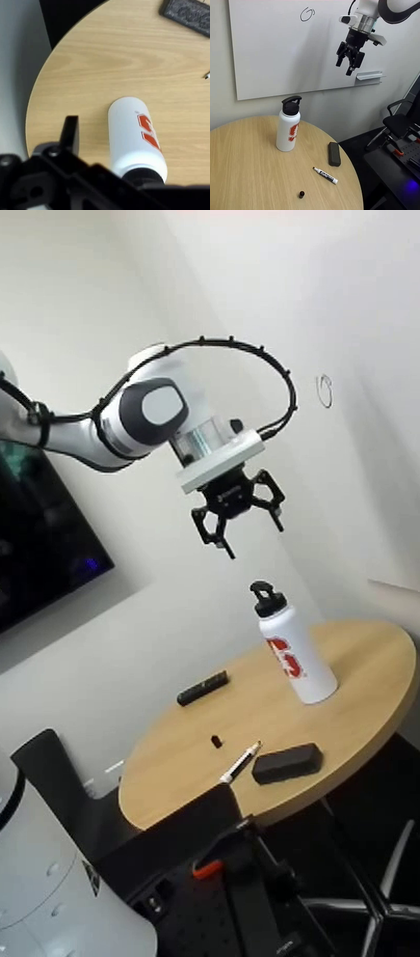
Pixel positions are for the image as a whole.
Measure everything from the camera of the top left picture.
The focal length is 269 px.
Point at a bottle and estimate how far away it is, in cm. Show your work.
Location: (128, 128)
Endpoints: (109, 142), (158, 140)
Size in the image = √((158 − 109)² + (142 − 140)²) = 49 px
Real size ≈ 8.6 cm
Distance from the camera = focal length × real size / size in the image = 269 × 8.6 / 49 = 47.2 cm
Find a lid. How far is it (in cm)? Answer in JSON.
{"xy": [143, 175], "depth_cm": 38.2}
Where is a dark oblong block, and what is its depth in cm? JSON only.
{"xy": [195, 14], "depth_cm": 48.6}
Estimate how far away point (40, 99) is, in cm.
58.5
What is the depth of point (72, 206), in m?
0.10
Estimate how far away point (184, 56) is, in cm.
54.7
